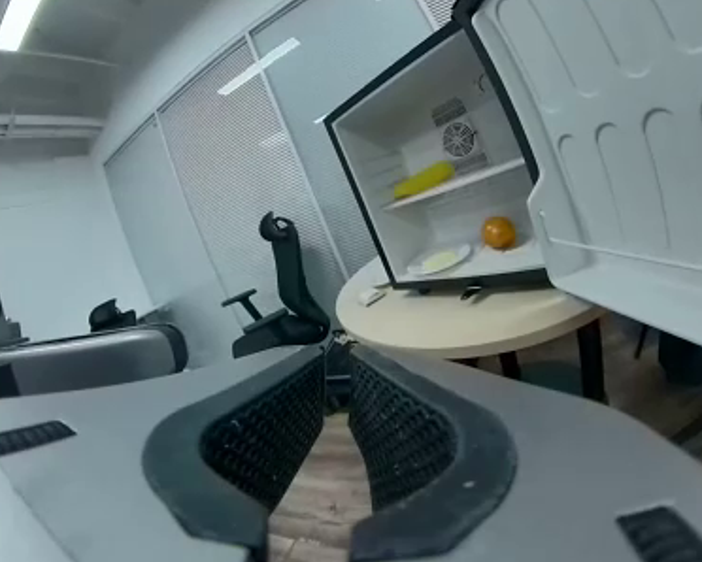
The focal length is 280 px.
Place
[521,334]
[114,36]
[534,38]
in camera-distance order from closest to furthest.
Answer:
[534,38] → [521,334] → [114,36]

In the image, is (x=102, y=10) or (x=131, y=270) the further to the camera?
(x=131, y=270)

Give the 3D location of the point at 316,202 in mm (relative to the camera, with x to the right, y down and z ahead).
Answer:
(-222, -493, 1748)

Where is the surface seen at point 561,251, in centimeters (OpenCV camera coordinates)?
(26.8, -2.5, 32.1)

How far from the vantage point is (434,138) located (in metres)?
0.645

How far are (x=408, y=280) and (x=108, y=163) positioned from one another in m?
3.346

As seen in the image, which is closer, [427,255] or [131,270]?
[427,255]

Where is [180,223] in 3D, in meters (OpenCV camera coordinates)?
(-1.475, -0.441, 2.187)

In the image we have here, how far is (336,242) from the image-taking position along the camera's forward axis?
1.823 meters

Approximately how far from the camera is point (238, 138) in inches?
67.54

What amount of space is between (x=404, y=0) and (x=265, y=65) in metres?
0.980

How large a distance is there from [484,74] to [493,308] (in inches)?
19.32

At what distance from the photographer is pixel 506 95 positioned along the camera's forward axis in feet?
0.964

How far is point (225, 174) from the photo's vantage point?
1.857 meters

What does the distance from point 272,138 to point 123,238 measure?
2221mm

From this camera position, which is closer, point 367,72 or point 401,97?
point 401,97

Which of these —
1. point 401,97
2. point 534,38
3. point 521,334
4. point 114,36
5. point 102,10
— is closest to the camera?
point 534,38

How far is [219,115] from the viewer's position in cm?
168.8

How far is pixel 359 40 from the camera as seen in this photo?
1.259 meters

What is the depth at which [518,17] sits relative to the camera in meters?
0.205

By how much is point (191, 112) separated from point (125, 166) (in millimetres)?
1120

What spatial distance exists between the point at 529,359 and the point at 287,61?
85.19 inches

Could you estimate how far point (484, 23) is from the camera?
9.71 inches
